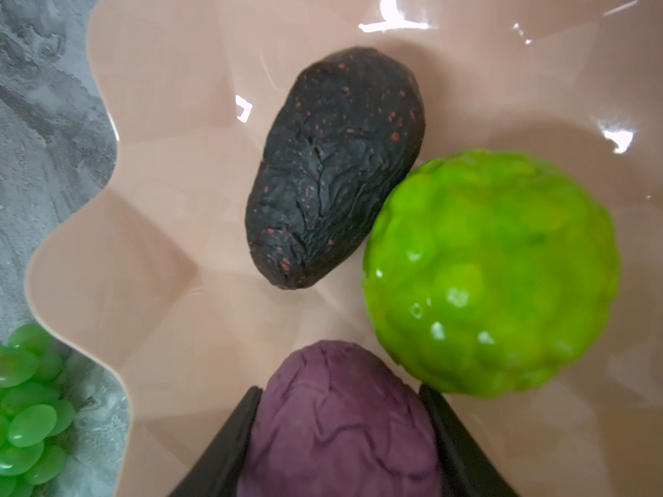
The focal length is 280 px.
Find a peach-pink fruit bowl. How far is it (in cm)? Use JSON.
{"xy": [149, 169], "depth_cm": 12.3}
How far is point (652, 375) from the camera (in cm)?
8.7
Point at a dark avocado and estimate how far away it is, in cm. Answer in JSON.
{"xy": [335, 165], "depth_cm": 8.8}
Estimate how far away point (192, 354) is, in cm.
12.3
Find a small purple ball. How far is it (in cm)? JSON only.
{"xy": [341, 420], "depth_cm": 6.4}
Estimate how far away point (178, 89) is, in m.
0.12
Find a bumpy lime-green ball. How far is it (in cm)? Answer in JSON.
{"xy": [490, 274], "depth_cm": 5.8}
